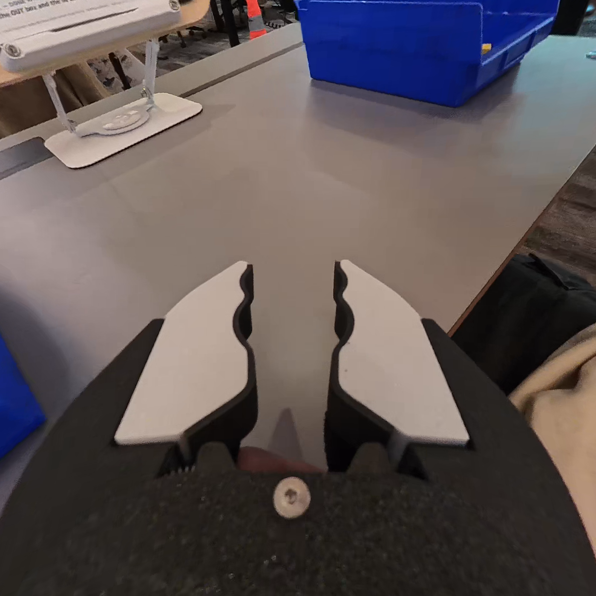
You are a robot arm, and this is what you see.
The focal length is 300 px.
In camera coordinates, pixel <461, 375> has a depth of 7.6cm.
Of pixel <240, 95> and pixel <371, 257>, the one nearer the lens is pixel <371, 257>.
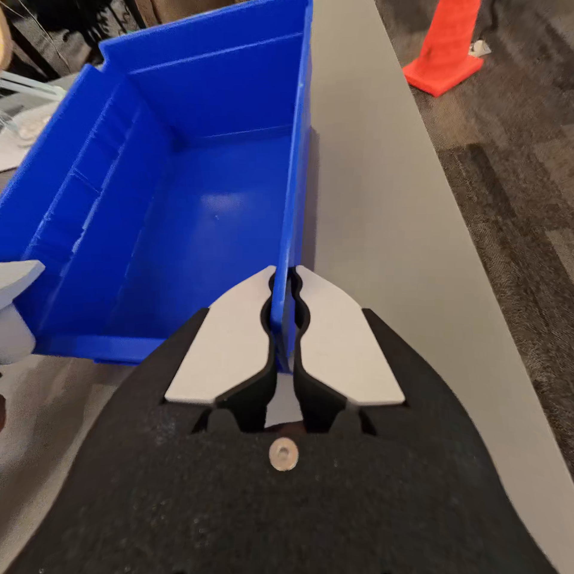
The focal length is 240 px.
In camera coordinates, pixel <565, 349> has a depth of 73.3cm.
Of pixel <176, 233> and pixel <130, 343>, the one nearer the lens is pixel <130, 343>.
